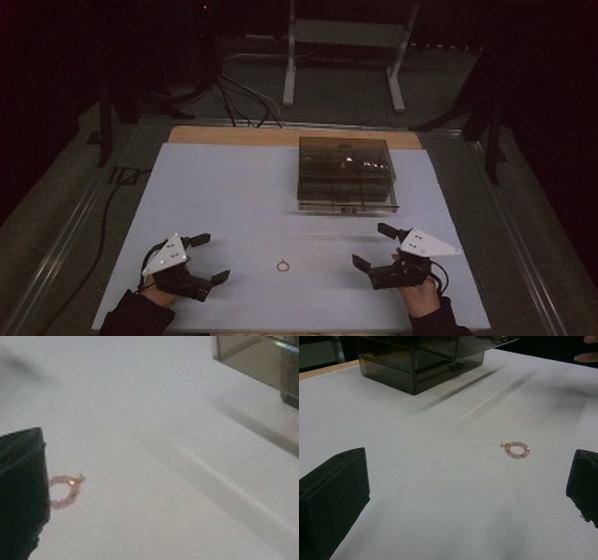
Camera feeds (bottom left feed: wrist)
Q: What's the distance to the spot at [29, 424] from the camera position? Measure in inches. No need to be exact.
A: 14 in
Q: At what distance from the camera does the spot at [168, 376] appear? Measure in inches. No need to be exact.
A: 15 in
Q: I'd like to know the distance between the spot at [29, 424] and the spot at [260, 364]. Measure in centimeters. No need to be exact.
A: 21 cm
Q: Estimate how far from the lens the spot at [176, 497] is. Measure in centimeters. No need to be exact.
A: 26 cm
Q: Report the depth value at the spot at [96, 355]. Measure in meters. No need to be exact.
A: 0.43 m
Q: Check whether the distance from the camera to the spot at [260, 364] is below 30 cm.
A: Yes
